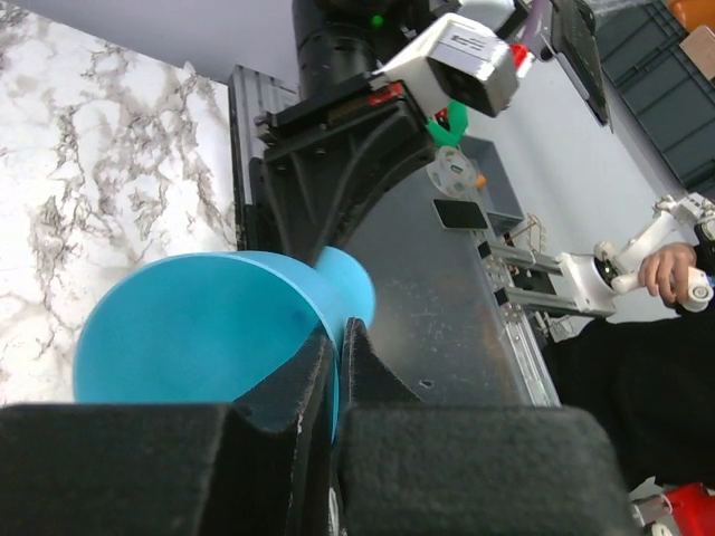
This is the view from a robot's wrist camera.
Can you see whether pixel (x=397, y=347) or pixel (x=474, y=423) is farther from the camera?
pixel (x=397, y=347)
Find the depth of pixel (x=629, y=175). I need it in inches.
about 83.4 inches
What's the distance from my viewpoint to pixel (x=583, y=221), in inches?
about 89.2 inches
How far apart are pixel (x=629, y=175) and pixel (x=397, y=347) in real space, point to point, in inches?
about 79.4 inches
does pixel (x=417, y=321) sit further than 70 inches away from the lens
no
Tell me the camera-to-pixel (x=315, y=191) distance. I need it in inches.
about 10.7 inches
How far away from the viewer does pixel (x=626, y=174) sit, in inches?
about 83.8 inches
